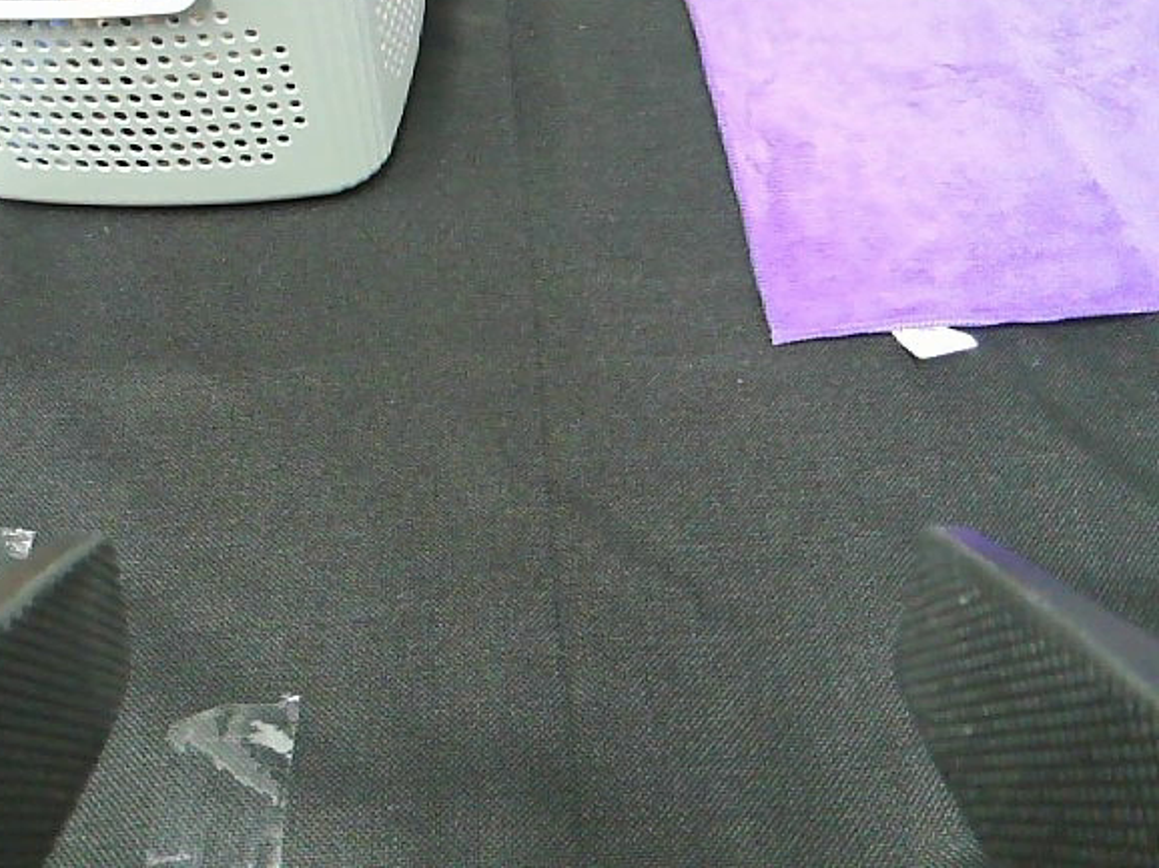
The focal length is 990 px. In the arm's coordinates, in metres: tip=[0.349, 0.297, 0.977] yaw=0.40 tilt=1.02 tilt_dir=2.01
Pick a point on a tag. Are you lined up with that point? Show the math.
Tag: at (931, 341)
Going straight down, the gripper lands: below the image
Gap right in the image ~ 0.146 m
Gap up in the image ~ 0.171 m
Image right, in the arm's axes = (cos(yaw), sin(yaw)) = (cos(0.40), sin(0.40)) = (0.921, 0.389)
Image up, in the arm's axes = (-sin(yaw), cos(yaw)) = (-0.389, 0.921)
Move = gap right * image right + gap up * image up = 0.146 * (0.921, 0.389) + 0.171 * (-0.389, 0.921) = (0.068, 0.214) m
Goal = tip + move = (0.349, 0.297) + (0.068, 0.214) = (0.417, 0.511) m
Length of the move = sqrt(0.068**2 + 0.214**2) = 0.225 m
Lined up (within 0.02 m)? 0.225 >= 0.02, so no
